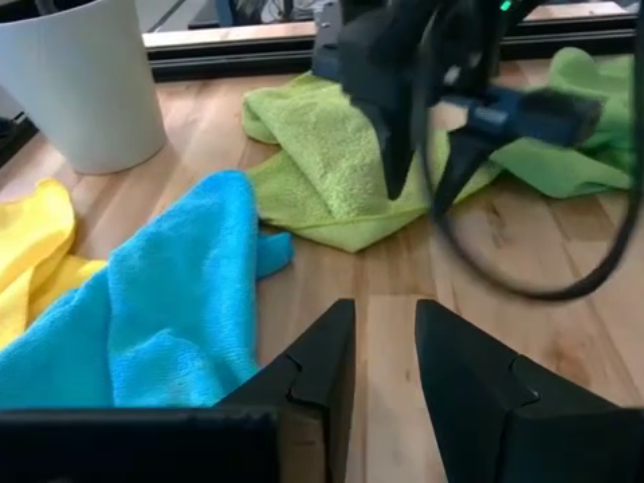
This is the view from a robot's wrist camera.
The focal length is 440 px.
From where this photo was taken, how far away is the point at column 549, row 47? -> Approx. 48.4 centimetres.
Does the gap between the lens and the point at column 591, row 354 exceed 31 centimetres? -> Nope.
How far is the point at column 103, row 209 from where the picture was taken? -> Approx. 37.7 centimetres.
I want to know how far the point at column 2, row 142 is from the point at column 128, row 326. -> Approx. 33.0 centimetres.
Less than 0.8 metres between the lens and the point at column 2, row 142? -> Yep.
